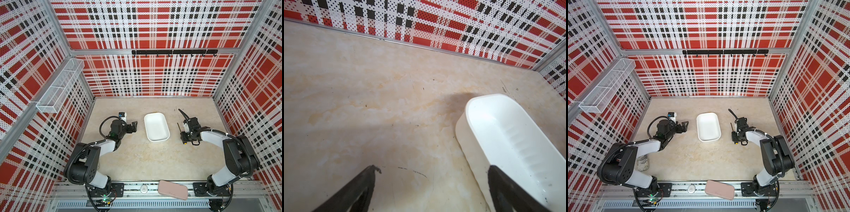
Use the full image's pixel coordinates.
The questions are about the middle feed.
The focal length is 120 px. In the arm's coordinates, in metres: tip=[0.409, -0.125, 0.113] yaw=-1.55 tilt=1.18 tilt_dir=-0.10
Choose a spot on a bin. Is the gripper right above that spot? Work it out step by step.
Bin: pixel (465, 143)
Going straight down, the gripper lands at: (408, 191)
Gap right in the picture ≈ 0.093 m
Gap up in the picture ≈ 0.069 m
Picture right, in the arm's axes = (cos(yaw), sin(yaw)) = (cos(-1.55), sin(-1.55)) = (0.021, -1.000)
Picture up, in the arm's axes = (-sin(yaw), cos(yaw)) = (1.000, 0.021)
Move = gap right * picture right + gap up * picture up = 0.093 * (0.021, -1.000) + 0.069 * (1.000, 0.021) = (0.071, -0.092) m
New position = tip + move = (0.409, -0.125) + (0.071, -0.092) = (0.480, -0.217) m
Distance to move = sqrt(0.071^2 + (-0.092)^2) = 0.116 m
Lined up (within 0.02 m)? 0.116 >= 0.02, so no
